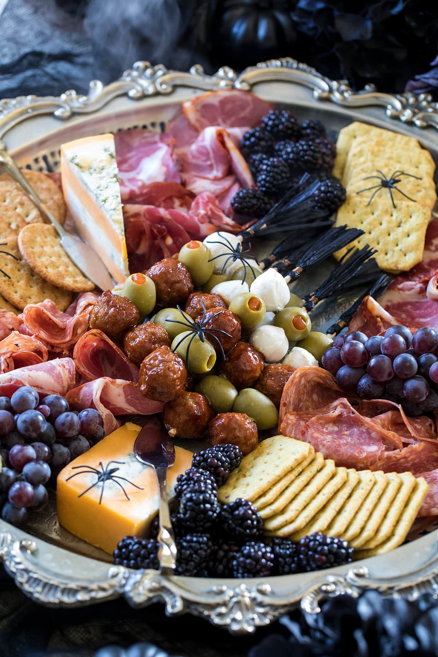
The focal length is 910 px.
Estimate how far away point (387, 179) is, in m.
0.81
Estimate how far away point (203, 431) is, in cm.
63.4
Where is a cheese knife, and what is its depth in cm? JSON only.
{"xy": [160, 462], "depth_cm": 59.9}
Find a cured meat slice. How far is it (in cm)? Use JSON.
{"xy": [111, 400], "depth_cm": 63.7}
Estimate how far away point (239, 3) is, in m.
1.01
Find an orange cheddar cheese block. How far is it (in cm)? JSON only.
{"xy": [96, 198], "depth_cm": 75.1}
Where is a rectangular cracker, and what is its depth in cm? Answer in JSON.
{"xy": [264, 468], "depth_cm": 59.4}
